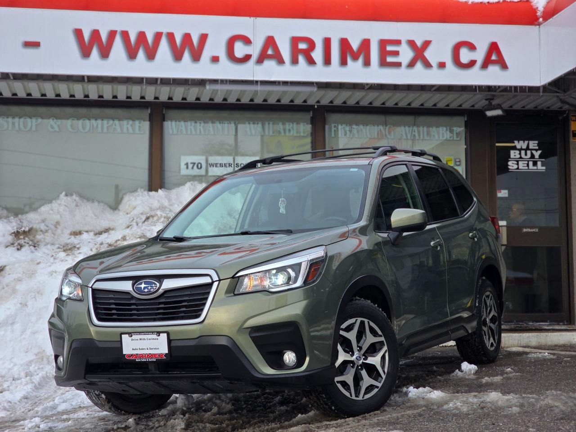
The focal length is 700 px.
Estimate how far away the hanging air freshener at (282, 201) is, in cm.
532.4
